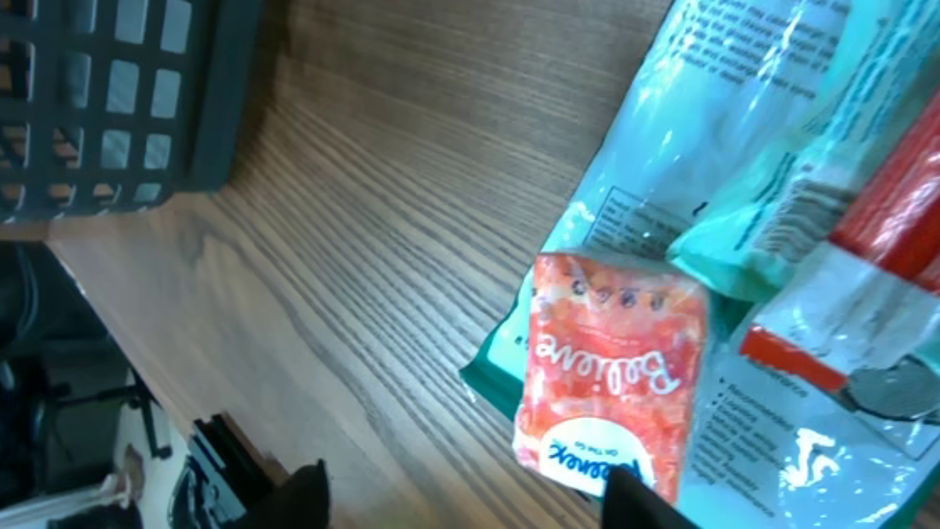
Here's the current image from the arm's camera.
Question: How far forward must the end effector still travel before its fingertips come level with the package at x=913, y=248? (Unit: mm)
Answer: Around 31 millimeters forward.

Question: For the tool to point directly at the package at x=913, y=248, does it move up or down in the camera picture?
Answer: Camera frame says up.

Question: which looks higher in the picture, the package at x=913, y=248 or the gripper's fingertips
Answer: In the picture, the package at x=913, y=248 appears higher than the gripper's fingertips.

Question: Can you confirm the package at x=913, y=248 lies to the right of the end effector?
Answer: yes

